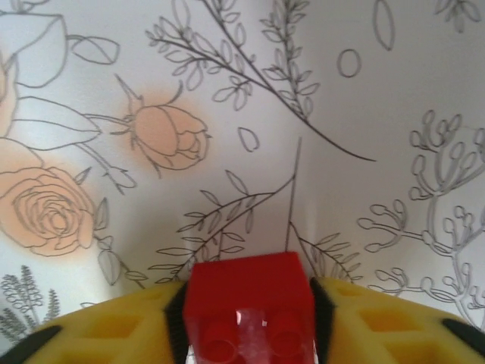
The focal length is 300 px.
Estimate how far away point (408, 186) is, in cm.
8.4
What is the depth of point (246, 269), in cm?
8.4
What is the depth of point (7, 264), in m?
0.083
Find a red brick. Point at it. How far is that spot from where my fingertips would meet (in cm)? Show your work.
Where the fingertips would meet: at (250, 290), depth ≈ 9.4 cm
Red brick: at (250, 292), depth ≈ 7.7 cm
Ahead = object depth − fingertip depth = 7.7 − 9.4 = -1.7 cm
Right of the fingertips ≈ 0.0 cm
Down from the fingertips ≈ -0.6 cm
Distance = √(ahead² + right² + down²) = √((-1.7)² + 0.0² + (-0.6)²) = 1.8 cm
